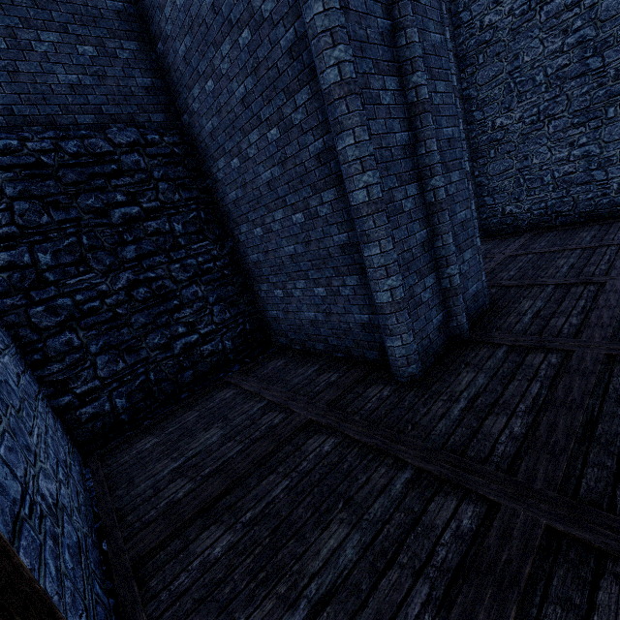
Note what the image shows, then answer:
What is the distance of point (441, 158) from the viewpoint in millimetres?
5410

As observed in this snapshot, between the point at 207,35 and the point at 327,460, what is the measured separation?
756 cm

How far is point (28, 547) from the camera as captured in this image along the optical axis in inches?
79.9

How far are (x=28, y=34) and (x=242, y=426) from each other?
8.38 metres

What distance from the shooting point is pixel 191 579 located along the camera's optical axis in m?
2.97

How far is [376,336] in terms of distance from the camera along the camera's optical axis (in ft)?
18.6

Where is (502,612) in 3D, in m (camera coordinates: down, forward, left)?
(2.04, 2.09, -1.30)

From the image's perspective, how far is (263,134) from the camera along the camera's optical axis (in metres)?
5.72

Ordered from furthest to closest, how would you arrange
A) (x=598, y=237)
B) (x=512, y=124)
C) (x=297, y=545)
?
(x=512, y=124), (x=598, y=237), (x=297, y=545)

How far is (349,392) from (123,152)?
22.4 ft

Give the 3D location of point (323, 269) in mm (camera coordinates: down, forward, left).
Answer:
(-778, 5996, -253)

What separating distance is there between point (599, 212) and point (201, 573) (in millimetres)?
15285

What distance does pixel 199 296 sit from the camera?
7.42 meters

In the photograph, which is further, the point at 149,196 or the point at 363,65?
the point at 149,196

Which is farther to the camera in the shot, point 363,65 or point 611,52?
point 611,52

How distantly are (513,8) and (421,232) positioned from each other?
11.9 m

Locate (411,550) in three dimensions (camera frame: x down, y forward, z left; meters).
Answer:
(2.06, 2.65, -0.86)

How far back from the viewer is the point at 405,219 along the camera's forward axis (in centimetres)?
476

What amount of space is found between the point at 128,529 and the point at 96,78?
841 cm

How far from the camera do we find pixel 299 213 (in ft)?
19.2

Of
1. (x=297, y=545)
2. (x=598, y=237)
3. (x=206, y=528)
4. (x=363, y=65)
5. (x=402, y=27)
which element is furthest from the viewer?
(x=598, y=237)

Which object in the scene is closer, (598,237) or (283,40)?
(283,40)

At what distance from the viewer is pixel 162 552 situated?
3348mm
